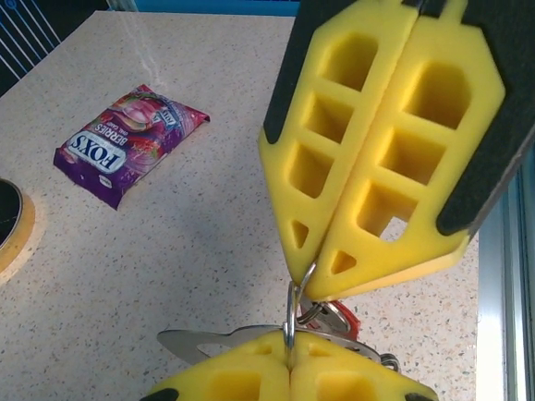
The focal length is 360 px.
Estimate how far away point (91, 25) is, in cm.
67.3
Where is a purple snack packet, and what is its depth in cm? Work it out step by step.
Position in the image: (116, 148)
Opposite edges: (80, 185), (170, 99)
Span in the image = sqrt((170 - 80)^2 + (185 - 99)^2) = 124 px
Real span ≈ 15.2 cm
Depth = focal length * real span / span in the image = 360 * 15.2 / 124 = 44.1 cm
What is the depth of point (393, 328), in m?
0.30
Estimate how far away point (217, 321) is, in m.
0.32
